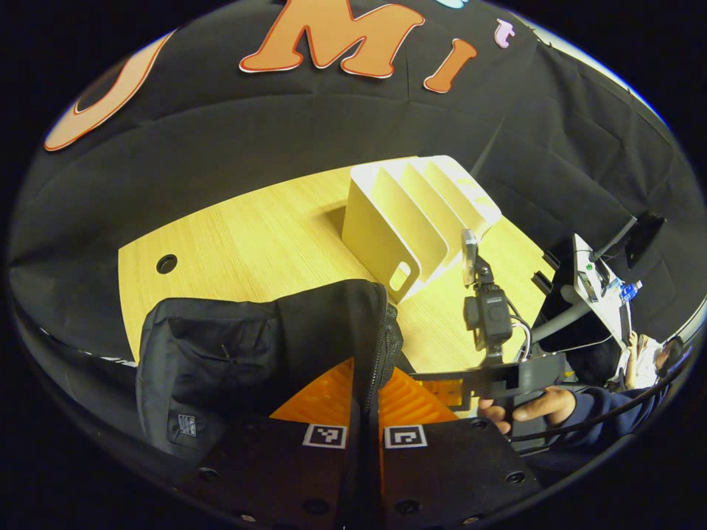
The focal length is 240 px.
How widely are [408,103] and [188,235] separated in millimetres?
762

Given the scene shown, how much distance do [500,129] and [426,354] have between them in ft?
4.17

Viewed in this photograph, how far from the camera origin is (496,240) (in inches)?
25.84

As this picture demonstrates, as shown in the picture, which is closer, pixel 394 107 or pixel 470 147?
pixel 394 107

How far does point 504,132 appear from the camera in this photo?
0.84 metres

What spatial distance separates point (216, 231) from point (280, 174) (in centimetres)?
26.5

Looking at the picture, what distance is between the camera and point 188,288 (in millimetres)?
398

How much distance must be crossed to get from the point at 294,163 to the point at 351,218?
0.996 ft

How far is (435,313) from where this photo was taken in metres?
0.47

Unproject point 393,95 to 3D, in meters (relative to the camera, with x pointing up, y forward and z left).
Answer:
(0.555, 0.502, -0.111)

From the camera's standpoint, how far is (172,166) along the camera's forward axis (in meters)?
0.36

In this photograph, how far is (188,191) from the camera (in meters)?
0.46

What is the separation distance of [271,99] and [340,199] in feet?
1.23

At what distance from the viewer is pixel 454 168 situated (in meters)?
0.47

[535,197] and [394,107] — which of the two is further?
[535,197]

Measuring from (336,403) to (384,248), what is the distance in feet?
1.16

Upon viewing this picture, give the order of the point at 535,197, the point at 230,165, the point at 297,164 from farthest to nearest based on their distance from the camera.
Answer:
the point at 535,197, the point at 297,164, the point at 230,165

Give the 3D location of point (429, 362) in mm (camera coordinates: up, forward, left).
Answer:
(-209, 394, -144)

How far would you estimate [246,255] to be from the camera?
0.48 m

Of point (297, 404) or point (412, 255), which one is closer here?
point (297, 404)

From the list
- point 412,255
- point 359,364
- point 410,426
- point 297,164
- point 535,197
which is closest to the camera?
point 410,426

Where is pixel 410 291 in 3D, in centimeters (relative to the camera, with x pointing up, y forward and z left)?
(-5.5, 42.7, -10.6)

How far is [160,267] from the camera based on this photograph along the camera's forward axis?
412 millimetres
